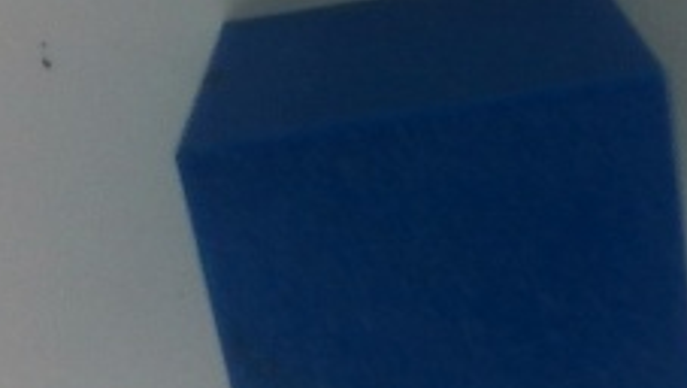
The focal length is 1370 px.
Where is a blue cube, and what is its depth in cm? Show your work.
Location: (428, 153)
Edge pixels: (213, 301), (679, 225)
Apparent size = √((679 − 213)² + (301 − 225)²) = 472 px
Actual size ≈ 4.5 cm
Depth = focal length × actual size ÷ apparent size = 1370 × 4.5 ÷ 472 = 13.1 cm
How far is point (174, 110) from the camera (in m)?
0.17
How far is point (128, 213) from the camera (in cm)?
17.9
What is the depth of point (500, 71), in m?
0.13
